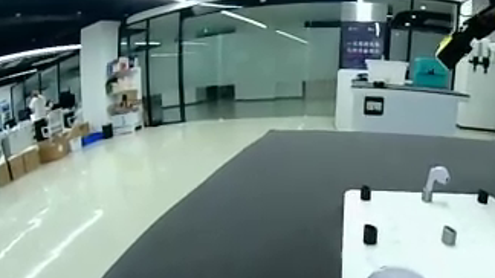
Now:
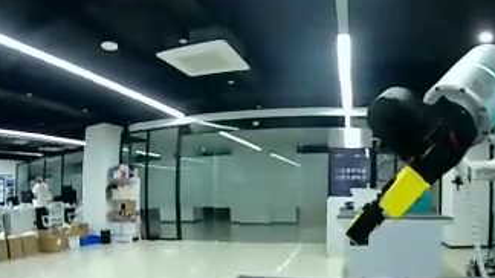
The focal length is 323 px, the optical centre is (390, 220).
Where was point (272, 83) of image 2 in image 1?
out of view
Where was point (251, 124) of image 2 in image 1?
[257, 1]
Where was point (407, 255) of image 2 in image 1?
[423, 126]
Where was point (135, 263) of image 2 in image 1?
[138, 154]
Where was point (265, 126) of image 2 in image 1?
[272, 1]
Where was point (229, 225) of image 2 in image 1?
[234, 103]
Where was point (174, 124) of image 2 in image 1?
[175, 9]
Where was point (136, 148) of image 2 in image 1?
[135, 40]
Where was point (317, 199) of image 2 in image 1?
[325, 72]
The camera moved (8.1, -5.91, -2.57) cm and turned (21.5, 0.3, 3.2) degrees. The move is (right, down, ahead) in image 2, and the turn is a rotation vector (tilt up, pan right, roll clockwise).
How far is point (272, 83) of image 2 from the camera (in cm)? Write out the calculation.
Same point in image 1: out of view, so can't triangulate
Depth: about 433.1 cm
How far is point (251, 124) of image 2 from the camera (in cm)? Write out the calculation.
Same point in image 1: (257, 1)
Lens distortion: too large to triangulate
Depth: about 479.6 cm
